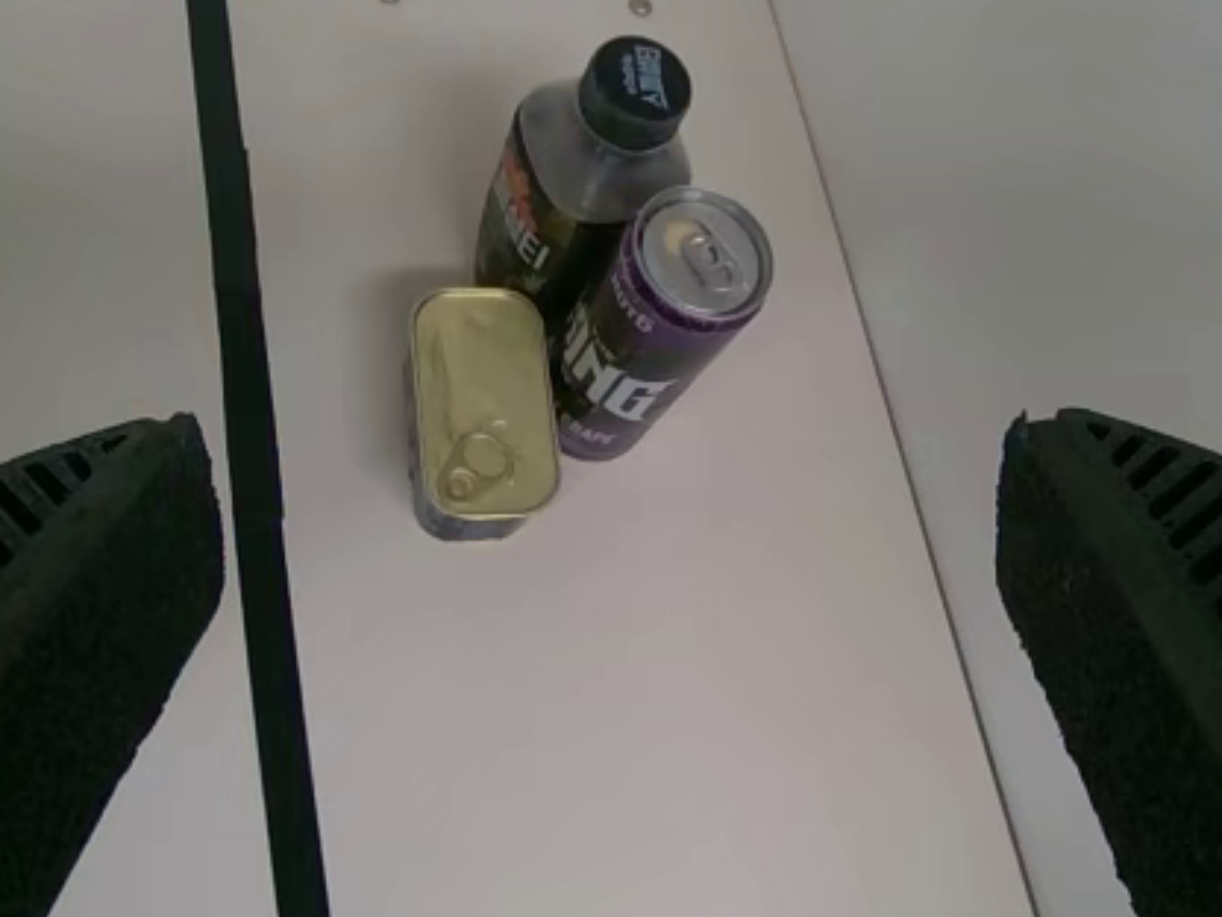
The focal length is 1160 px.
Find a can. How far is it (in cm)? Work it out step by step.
Position in the image: (694, 268)
Endpoints: (600, 279), (697, 370)
Span in the image = √((697 - 600)² + (370 - 279)²) = 133 px
Actual span ≈ 4.9 cm
Distance from the camera = focal length × actual span / span in the image = 1160 × 4.9 / 133 = 42.7 cm
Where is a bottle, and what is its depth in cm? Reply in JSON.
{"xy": [594, 151], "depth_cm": 43.3}
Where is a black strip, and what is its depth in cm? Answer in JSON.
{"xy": [268, 703], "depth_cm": 44.4}
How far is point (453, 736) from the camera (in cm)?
46.4
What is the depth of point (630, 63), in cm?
41.9
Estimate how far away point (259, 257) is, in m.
0.514
